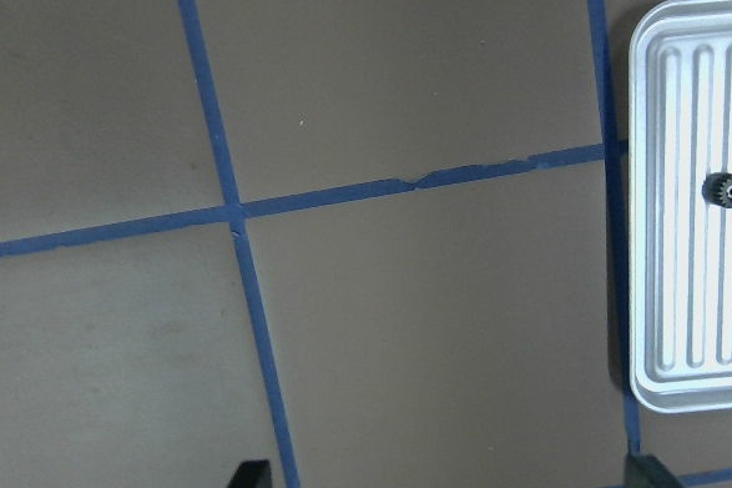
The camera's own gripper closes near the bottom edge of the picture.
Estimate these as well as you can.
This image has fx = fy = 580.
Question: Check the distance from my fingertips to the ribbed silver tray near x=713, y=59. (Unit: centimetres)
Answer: About 31.4 cm.

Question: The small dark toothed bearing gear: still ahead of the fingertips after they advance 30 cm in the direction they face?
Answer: No.

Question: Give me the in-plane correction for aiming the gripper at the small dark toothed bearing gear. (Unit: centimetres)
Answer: Right by 18.9 cm and up by 8.4 cm.

